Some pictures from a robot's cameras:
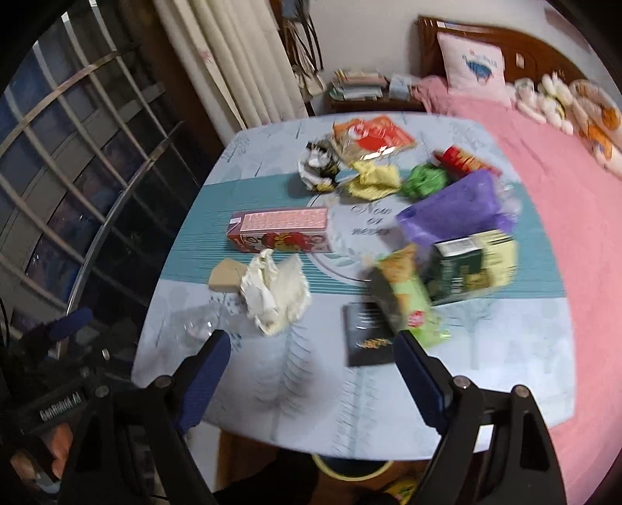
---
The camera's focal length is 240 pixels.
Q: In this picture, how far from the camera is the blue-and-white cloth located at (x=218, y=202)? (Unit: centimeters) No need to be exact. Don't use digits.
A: forty-two centimetres
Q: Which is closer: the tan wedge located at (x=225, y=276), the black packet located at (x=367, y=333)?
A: the black packet
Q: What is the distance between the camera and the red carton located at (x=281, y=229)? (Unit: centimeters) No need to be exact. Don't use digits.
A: twenty-eight centimetres
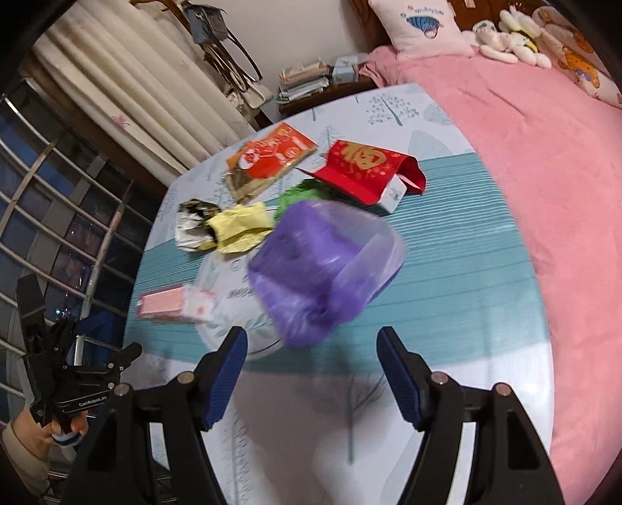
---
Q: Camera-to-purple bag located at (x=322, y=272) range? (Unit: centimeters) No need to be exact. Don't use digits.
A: sixteen centimetres
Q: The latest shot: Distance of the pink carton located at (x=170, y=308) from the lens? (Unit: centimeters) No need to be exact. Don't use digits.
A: twenty-five centimetres
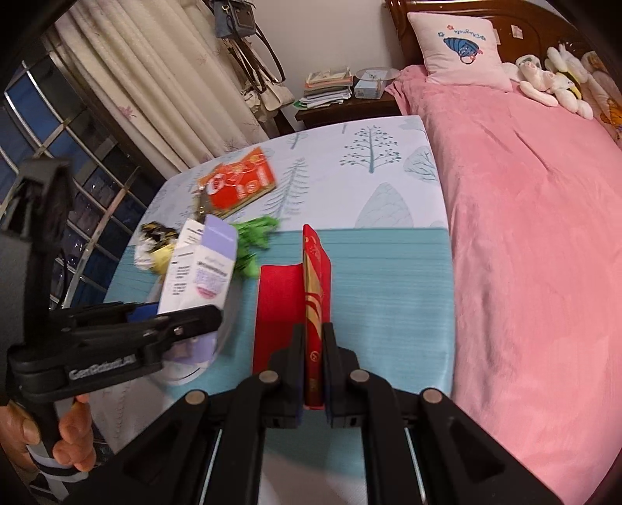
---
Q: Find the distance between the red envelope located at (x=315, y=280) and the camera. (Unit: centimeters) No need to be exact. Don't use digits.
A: eleven centimetres
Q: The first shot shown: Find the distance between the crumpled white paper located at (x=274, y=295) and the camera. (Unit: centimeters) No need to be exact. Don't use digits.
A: twenty-four centimetres
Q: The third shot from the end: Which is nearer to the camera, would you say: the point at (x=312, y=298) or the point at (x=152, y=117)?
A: the point at (x=312, y=298)
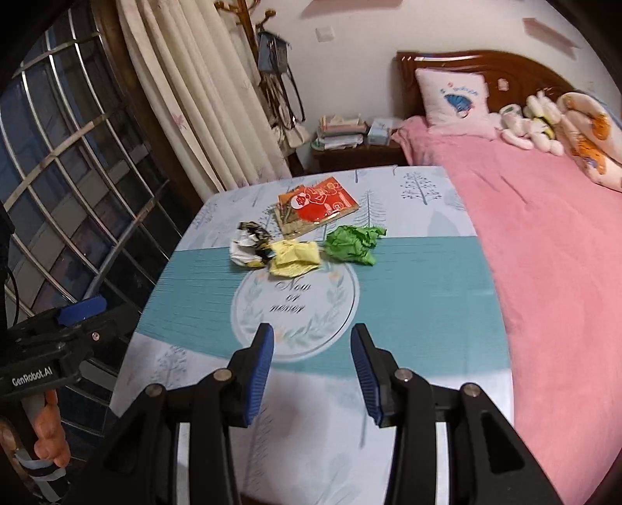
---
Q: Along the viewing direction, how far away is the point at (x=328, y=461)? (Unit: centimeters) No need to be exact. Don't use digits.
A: twenty centimetres
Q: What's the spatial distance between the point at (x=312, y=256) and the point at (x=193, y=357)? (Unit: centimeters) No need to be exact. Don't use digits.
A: twenty-five centimetres
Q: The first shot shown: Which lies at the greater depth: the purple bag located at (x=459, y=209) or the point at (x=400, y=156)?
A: the point at (x=400, y=156)
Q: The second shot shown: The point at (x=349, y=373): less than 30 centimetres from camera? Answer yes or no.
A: yes
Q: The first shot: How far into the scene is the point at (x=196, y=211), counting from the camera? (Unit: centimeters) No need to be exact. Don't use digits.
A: forty-two centimetres
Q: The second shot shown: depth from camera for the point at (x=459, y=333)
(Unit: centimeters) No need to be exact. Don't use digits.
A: sixteen centimetres
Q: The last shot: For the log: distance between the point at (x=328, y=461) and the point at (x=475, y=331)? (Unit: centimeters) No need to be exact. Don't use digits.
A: twenty-three centimetres
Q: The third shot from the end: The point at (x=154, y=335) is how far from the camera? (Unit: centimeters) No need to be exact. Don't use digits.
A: thirty-two centimetres
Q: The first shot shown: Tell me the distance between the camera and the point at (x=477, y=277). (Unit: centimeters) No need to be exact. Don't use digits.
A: nineteen centimetres
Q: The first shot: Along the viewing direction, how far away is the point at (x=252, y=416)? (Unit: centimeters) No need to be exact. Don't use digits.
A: twenty-three centimetres
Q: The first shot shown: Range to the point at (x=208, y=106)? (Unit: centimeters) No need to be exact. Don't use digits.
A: fifty-five centimetres
